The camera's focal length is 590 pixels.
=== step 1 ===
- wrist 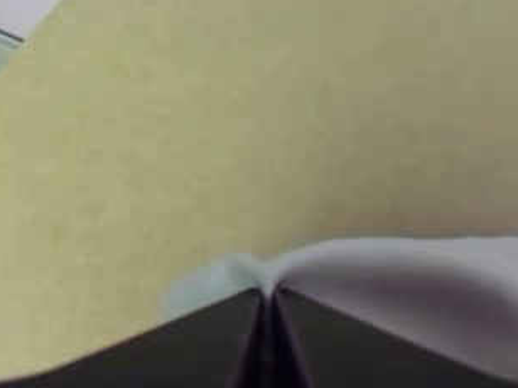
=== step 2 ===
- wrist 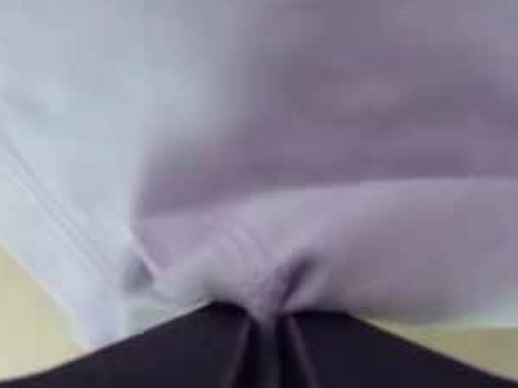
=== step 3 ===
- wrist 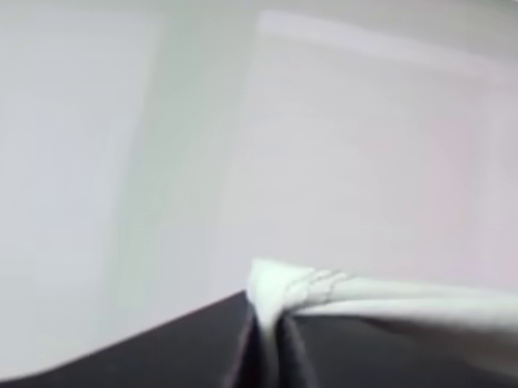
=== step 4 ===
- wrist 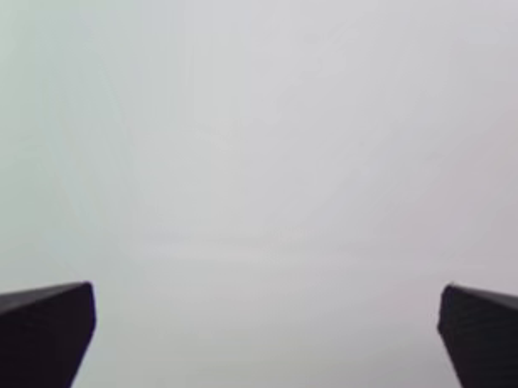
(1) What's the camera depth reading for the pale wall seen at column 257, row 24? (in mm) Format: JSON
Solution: {"estimate_mm": 521}
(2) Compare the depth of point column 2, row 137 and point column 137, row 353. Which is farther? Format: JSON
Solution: {"estimate": "point column 137, row 353"}
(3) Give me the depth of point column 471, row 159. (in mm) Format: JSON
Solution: {"estimate_mm": 606}
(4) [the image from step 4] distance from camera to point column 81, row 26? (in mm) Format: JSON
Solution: {"estimate_mm": 499}
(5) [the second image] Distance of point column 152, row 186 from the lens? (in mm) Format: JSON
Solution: {"estimate_mm": 136}
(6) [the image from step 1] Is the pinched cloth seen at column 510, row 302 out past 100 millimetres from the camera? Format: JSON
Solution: {"estimate": true}
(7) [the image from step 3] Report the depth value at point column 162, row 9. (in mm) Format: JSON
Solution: {"estimate_mm": 738}
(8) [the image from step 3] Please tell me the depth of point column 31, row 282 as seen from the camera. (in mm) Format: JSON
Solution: {"estimate_mm": 666}
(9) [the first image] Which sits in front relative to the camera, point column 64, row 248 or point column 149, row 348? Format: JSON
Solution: {"estimate": "point column 149, row 348"}
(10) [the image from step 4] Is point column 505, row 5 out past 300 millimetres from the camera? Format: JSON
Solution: {"estimate": true}
